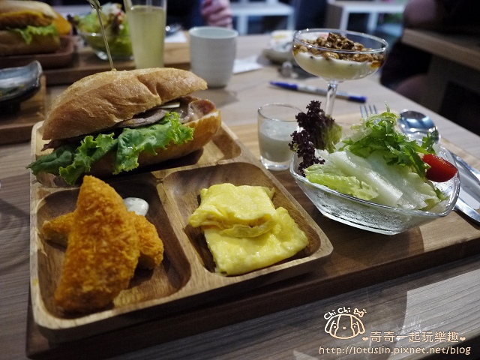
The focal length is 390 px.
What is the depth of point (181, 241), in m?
0.32
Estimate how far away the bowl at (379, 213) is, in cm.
31.8
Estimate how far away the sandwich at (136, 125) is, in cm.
34.9
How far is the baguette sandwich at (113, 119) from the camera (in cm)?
34.9
